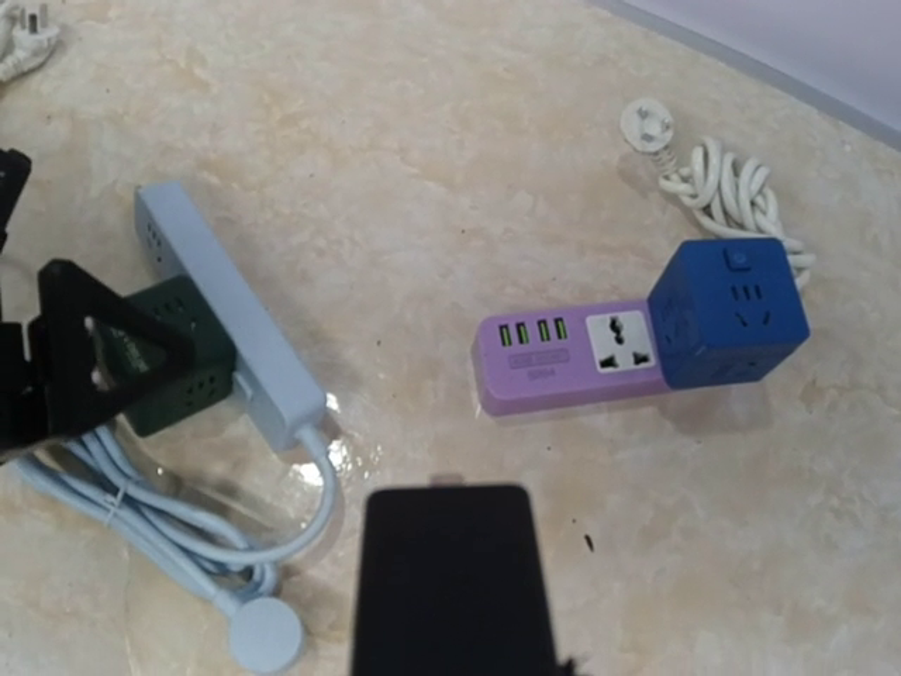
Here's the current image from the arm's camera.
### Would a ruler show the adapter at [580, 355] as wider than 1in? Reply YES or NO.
YES

